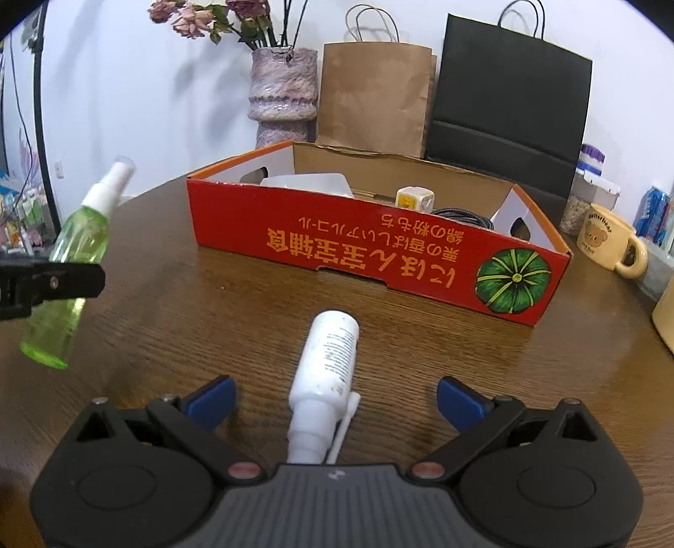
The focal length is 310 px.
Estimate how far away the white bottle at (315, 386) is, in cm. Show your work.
True size: about 2.9 cm
Opposite edges: (291, 386), (350, 388)
Size in the image = sqrt((350 - 291)^2 + (388 - 386)^2) = 59 px
Depth = focal length * true size / size in the image = 310 * 2.9 / 59 = 15.2 cm
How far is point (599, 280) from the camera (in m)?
0.317
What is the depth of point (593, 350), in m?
0.207
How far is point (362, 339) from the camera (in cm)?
20.4
